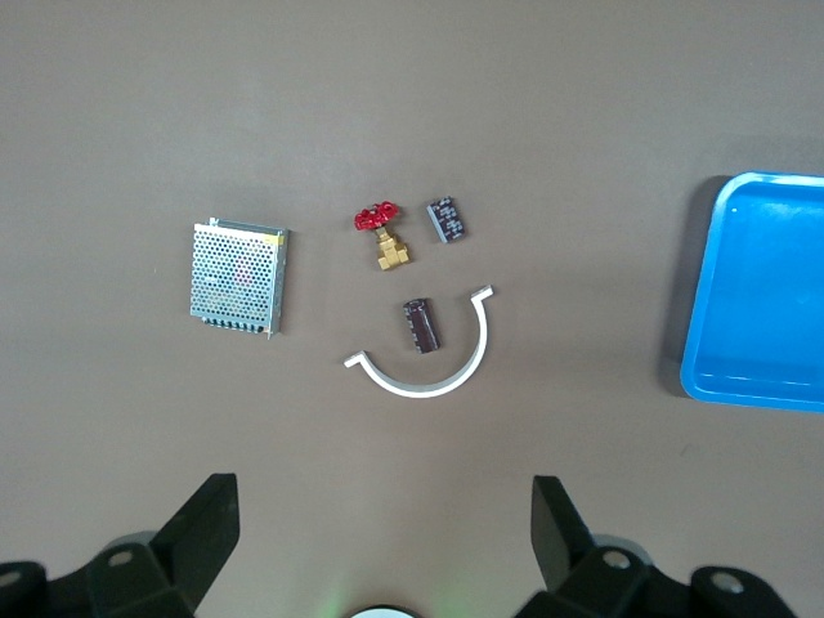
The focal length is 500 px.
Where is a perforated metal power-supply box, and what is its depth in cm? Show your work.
Position in the image: (238, 260)
Edges: (232, 327), (242, 222)
Apparent size = sqrt((242 - 232)**2 + (327 - 222)**2) = 105 px
True size ~ 12.5 cm
Depth = focal length * true size / apparent size = 500 * 12.5 / 105 = 59.5 cm
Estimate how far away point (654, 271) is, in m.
0.588
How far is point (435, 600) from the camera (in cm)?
69.8
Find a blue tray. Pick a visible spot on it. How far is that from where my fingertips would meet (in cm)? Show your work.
Where the fingertips would meet: at (384, 503), depth ~ 16.4 cm
Blue tray: at (753, 353), depth ~ 60.1 cm
Ahead = object depth - fingertip depth = 60.1 - 16.4 = 43.7 cm
Right of the fingertips ~ 42.0 cm
Down from the fingertips ~ -1.5 cm
Distance = sqrt(ahead**2 + right**2 + down**2) = sqrt(43.7**2 + 42.0**2 + (-1.5)**2) = 60.6 cm
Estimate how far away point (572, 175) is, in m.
0.571
